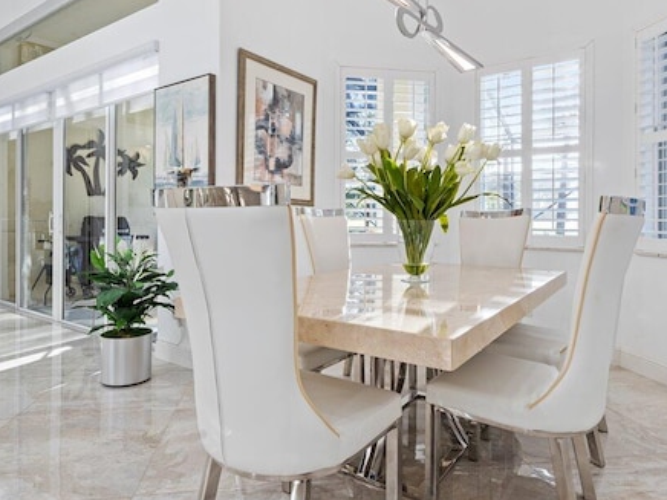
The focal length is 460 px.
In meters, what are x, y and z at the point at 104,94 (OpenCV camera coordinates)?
(-1.93, -1.32, 3.90)

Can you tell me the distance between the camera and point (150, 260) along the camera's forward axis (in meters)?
3.10

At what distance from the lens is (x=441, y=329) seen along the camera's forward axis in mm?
1042

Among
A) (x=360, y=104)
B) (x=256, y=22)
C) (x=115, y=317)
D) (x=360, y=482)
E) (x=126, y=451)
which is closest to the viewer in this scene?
(x=360, y=482)

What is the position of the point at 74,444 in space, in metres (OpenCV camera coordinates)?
(-1.15, 0.86, 2.08)

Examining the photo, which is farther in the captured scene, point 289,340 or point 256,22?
point 256,22

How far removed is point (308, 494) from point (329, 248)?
58.9 inches

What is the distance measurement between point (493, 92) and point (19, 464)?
4.02m

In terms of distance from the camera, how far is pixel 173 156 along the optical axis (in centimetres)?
324

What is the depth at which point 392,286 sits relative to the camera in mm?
1779

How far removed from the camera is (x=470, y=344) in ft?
3.38

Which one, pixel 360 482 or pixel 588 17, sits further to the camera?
pixel 588 17

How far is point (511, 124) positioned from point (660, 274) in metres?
1.63

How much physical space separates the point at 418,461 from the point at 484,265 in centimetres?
137

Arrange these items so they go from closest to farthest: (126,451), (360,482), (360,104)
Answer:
1. (360,482)
2. (126,451)
3. (360,104)

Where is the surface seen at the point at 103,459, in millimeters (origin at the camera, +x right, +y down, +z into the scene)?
(-952, 866, 1944)

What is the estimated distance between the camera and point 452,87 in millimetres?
4176

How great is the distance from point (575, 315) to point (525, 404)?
29 cm

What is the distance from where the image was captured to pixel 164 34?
3302mm

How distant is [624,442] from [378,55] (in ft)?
11.4

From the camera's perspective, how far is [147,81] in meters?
3.57

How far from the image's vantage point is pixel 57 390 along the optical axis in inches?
108

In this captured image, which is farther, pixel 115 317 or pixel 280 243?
pixel 115 317
